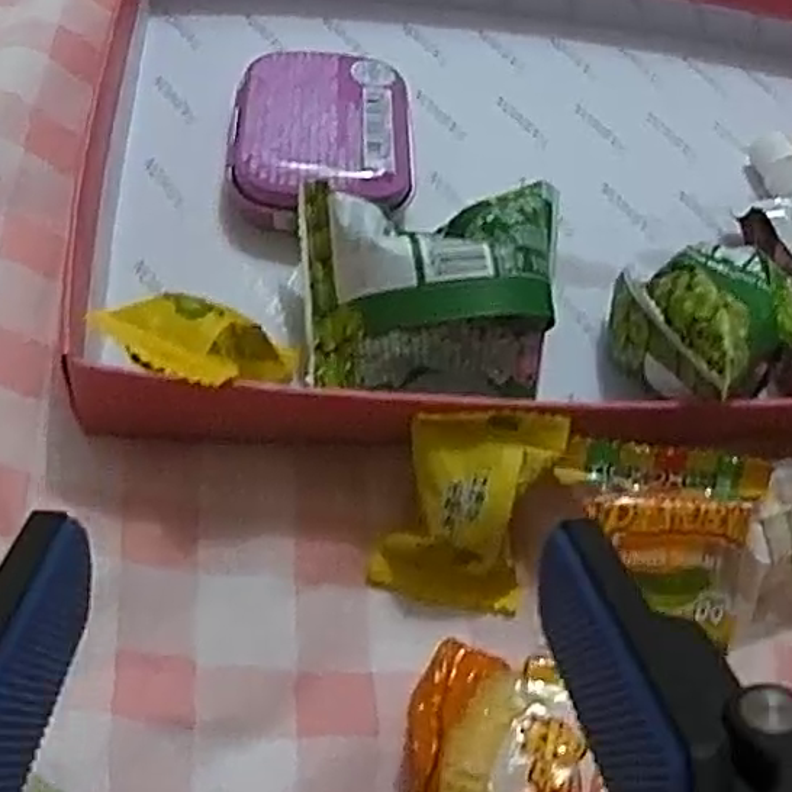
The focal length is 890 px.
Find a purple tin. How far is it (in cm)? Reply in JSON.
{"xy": [325, 138], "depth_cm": 22.9}
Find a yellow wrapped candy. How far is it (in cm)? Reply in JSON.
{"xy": [463, 515], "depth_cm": 17.2}
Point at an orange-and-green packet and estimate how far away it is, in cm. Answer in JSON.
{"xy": [681, 530], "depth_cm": 16.7}
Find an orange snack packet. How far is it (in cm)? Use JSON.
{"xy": [499, 776], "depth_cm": 14.1}
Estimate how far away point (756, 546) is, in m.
0.172
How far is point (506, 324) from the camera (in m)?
0.190
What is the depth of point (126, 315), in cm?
18.0
